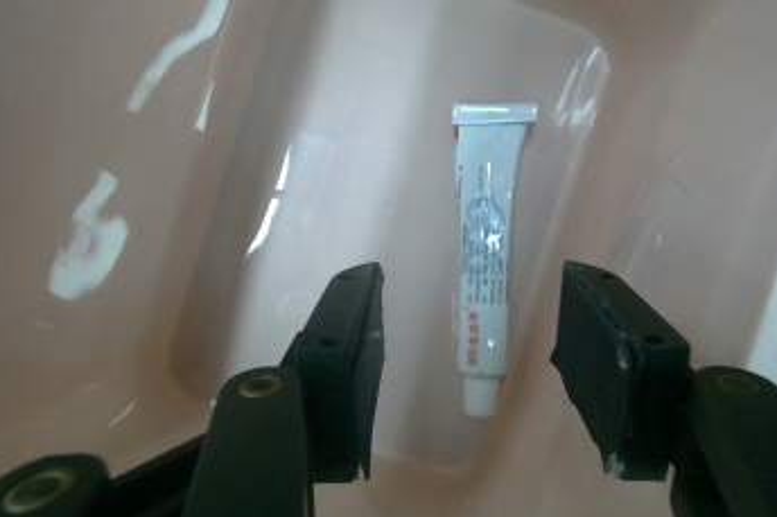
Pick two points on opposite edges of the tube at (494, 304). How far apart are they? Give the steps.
True size: about 13.3 cm
Endpoints: (494, 104), (494, 414)
Size in the image = 414 - 104 = 310 px
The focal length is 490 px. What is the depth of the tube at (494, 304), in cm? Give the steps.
Distance = focal length * true size / size in the image = 490 * 13.3 / 310 = 21.0 cm
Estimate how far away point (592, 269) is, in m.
0.101
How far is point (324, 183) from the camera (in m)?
0.207
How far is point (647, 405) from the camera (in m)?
0.074
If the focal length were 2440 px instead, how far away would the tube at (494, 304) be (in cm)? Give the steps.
Distance = focal length * true size / size in the image = 2440 * 13.3 / 310 = 104.7 cm
